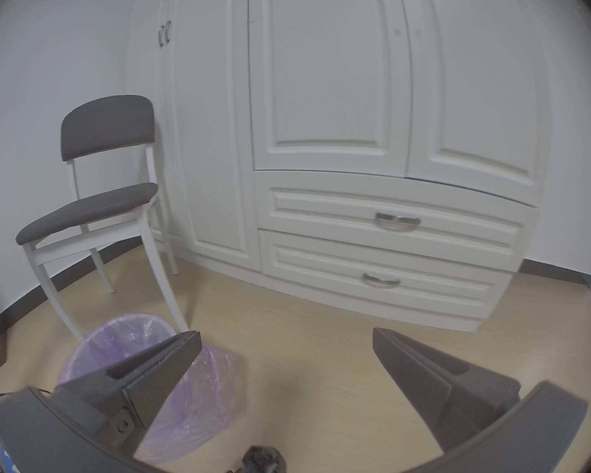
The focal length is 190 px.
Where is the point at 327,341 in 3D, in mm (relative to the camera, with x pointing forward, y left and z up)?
(505, -97, -308)

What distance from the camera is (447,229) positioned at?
383 millimetres

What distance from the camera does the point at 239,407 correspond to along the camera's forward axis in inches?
12.78

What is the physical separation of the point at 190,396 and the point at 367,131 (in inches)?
23.02

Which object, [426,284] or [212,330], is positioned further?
[212,330]

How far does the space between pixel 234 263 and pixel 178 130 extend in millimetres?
565

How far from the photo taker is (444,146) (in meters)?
0.328

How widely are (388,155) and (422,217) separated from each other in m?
0.164

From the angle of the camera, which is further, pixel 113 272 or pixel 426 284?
pixel 113 272

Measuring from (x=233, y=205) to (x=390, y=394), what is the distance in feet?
2.328

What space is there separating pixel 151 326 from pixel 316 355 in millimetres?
415

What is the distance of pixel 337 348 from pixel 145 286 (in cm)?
83.2

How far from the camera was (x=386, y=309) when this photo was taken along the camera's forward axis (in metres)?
0.549

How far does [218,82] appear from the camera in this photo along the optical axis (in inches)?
17.32

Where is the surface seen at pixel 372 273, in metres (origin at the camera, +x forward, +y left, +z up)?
(0.512, -0.223, -0.104)

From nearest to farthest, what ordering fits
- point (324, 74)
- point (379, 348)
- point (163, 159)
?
point (379, 348), point (324, 74), point (163, 159)

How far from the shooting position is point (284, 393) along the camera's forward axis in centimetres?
36.3

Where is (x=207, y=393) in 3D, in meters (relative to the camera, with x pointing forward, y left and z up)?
(0.212, 0.130, -0.238)

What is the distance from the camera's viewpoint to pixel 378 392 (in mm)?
354

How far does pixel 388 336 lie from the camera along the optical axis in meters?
0.078

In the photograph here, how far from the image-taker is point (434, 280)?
44.8 centimetres

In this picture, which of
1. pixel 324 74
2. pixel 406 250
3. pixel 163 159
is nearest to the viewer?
pixel 324 74

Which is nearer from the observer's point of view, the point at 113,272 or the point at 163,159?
the point at 163,159
